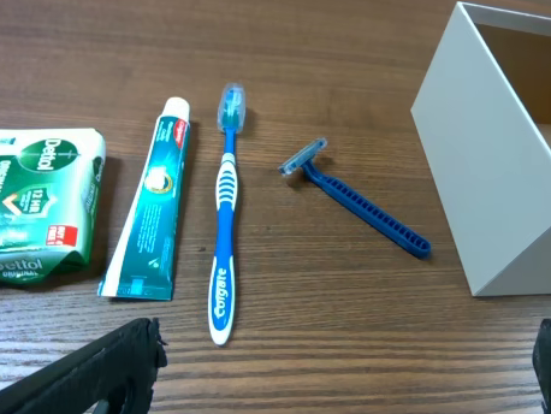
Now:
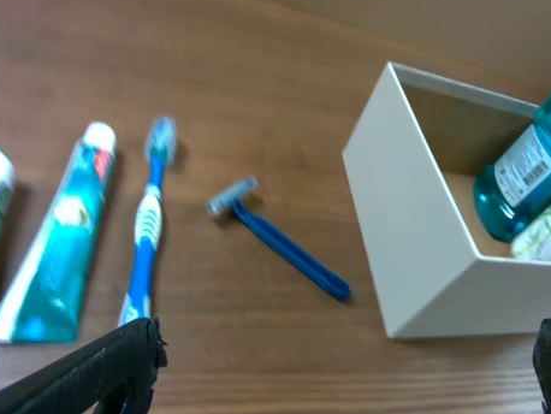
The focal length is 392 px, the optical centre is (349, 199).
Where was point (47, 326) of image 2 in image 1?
[147, 286]
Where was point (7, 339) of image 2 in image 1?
[115, 298]
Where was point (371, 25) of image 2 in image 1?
out of view
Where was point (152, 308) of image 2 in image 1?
[236, 269]
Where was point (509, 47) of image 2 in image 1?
out of view
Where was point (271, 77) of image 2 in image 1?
[332, 38]
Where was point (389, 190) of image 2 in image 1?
[467, 140]
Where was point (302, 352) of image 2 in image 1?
[384, 309]
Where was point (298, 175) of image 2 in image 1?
[368, 134]
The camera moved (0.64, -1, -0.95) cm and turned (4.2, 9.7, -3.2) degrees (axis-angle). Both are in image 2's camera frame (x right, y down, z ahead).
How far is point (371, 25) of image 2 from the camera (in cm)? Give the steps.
In image 1: out of view, so can't triangulate
Depth by eye ≈ 61.0 cm
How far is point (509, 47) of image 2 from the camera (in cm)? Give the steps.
In image 1: out of view, so can't triangulate
Depth by eye ≈ 68.4 cm
